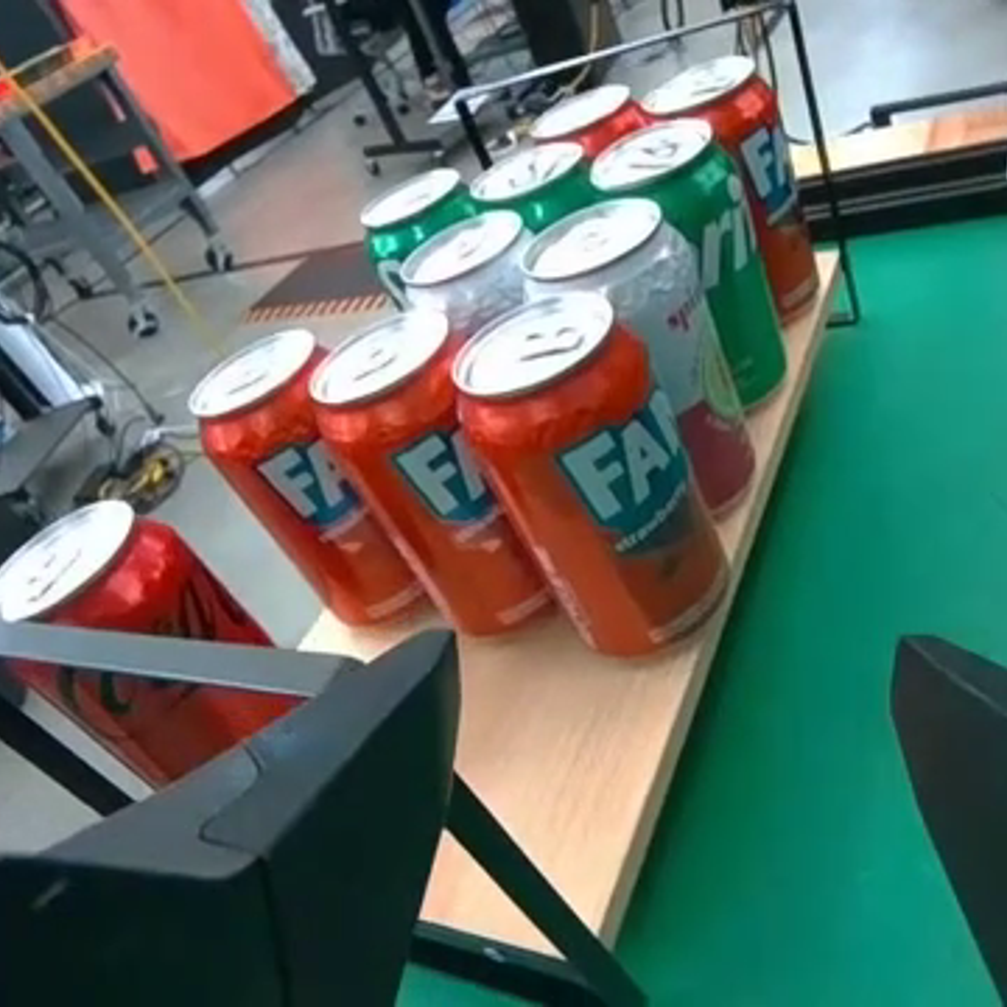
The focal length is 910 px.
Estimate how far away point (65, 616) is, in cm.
26.9
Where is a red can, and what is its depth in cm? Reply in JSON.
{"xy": [104, 574], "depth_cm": 27.6}
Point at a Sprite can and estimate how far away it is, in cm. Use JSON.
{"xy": [664, 166], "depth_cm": 35.2}
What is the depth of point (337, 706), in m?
0.08
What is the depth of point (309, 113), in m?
5.25
